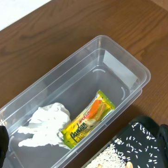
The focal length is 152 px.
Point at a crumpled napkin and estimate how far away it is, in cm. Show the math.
Pixel: (46, 123)
Opposite edges: (43, 106), (43, 145)
Size in the image = 145 - 106 = 39 px
True size ≈ 8.1 cm
Depth = focal length · true size / size in the image = 152 · 8.1 / 39 = 31.6 cm
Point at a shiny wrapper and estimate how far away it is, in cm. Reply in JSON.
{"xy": [86, 122], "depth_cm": 32.1}
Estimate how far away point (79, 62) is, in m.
0.320
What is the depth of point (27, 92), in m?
0.273
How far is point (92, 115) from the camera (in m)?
0.329
